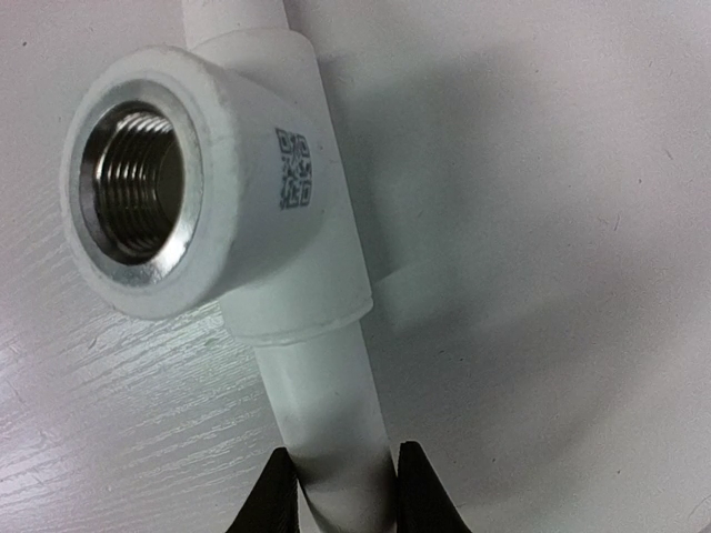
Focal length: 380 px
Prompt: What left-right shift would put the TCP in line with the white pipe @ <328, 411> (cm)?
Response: left 0.6 centimeters

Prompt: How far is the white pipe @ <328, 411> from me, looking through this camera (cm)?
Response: 7.9 centimeters

